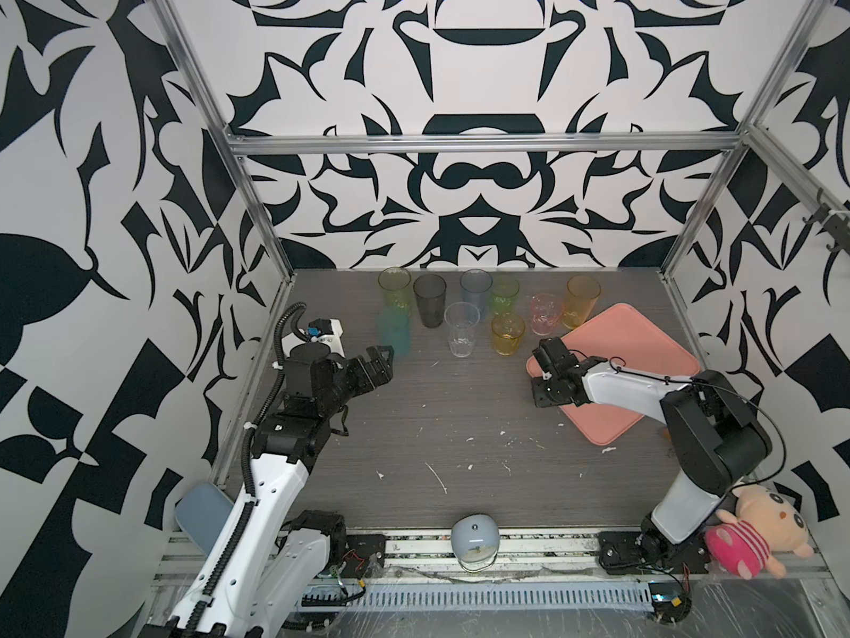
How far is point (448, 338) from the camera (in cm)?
101.8
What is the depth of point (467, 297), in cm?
104.3
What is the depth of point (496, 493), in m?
0.83
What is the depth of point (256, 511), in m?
0.46
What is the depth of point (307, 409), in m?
0.57
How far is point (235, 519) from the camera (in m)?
0.45
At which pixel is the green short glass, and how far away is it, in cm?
(504, 289), 107.4 cm
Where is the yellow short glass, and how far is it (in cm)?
(507, 328), 104.6 cm
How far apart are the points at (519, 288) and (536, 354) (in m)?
0.31
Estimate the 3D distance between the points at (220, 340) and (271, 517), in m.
0.63
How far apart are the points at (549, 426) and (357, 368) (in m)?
0.48
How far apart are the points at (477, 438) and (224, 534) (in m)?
0.55
